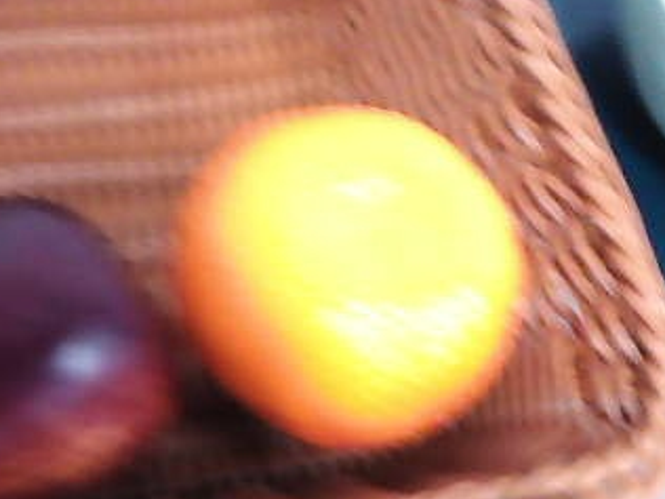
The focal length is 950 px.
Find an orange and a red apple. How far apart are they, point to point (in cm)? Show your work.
Orange: pixel (352, 268), depth: about 18.9 cm
Red apple: pixel (5, 373), depth: about 16.9 cm
Difference across the image: about 6.5 cm
Depth difference = 18.9 - 16.9 = 2.0 cm
Total distance = sqrt(difference across the image^2 + depth difference^2) = sqrt(6.5^2 + 2.0^2) = 6.8 cm
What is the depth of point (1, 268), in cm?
17.4
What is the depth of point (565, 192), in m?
0.224
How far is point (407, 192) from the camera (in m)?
0.197
